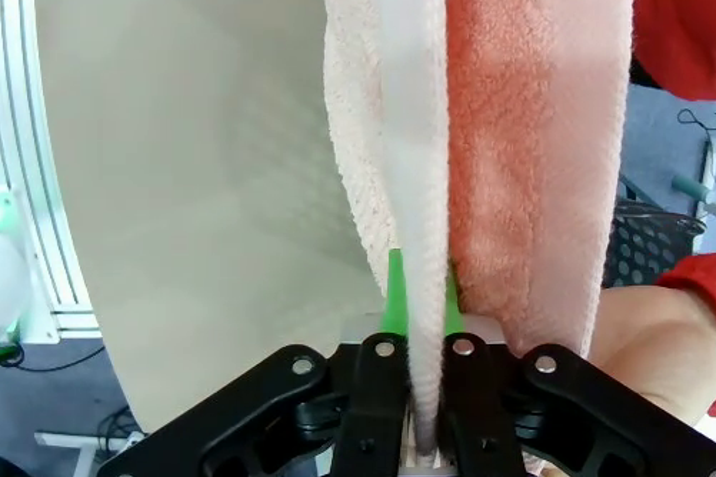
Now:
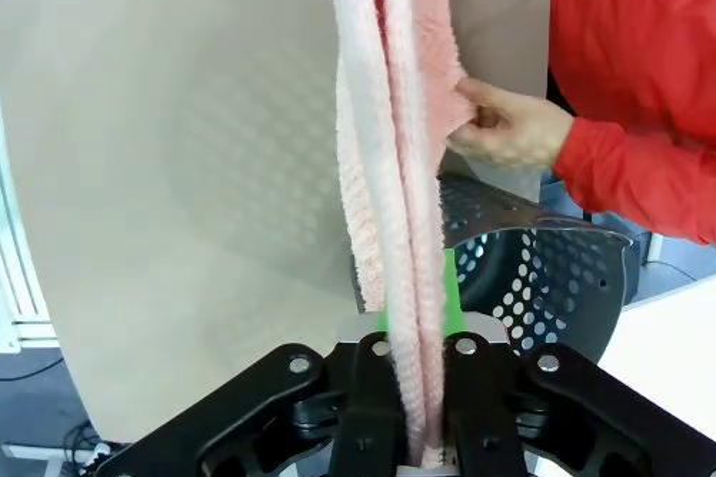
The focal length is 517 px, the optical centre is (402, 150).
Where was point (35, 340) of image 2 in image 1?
[75, 330]
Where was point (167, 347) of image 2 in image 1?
[215, 338]
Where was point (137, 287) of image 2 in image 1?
[186, 277]
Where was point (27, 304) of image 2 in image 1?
[67, 294]
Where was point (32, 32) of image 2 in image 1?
[76, 13]
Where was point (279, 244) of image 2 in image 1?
[334, 232]
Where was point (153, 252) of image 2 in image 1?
[203, 240]
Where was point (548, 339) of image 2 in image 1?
hidden
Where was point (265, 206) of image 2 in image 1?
[321, 193]
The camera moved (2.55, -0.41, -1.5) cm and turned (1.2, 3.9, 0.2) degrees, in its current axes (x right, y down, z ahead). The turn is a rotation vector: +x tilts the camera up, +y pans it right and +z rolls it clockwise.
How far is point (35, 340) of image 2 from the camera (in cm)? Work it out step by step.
Match in image 1: (75, 330)
Lens distortion: too large to triangulate
Depth by eye: about 60.0 cm
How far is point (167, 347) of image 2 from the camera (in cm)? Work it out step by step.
Match in image 1: (215, 338)
Lens distortion: too large to triangulate
Depth by eye: about 52.6 cm
